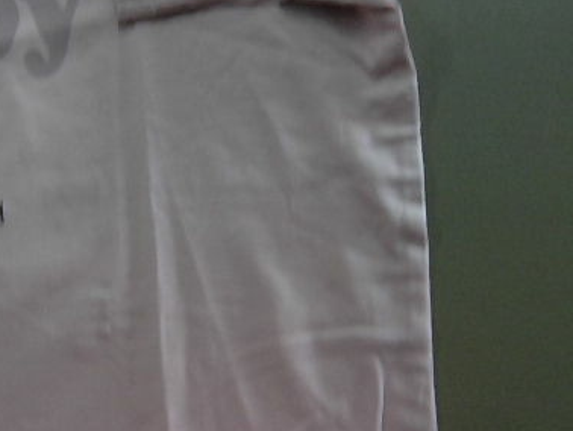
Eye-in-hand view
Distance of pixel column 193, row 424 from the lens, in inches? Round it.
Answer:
~12 in
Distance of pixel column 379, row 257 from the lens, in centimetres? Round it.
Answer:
~29 cm
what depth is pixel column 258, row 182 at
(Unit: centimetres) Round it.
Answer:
~30 cm
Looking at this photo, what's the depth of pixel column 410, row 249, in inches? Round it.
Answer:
~11 in
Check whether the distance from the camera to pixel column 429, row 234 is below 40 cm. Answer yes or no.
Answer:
yes
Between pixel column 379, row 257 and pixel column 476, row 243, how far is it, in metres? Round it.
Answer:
~0.04 m
